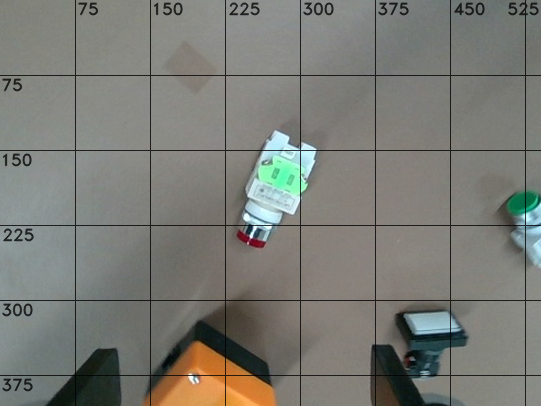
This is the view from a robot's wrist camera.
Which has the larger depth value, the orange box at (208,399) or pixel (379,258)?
Pixel (379,258).
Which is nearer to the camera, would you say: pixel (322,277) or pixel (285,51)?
Pixel (285,51).
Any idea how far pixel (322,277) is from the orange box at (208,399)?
12.6 centimetres.
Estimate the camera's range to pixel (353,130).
32.1 centimetres.
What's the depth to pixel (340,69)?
30.8 centimetres.
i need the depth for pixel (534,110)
33.4 centimetres.
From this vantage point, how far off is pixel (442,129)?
32.9 centimetres.
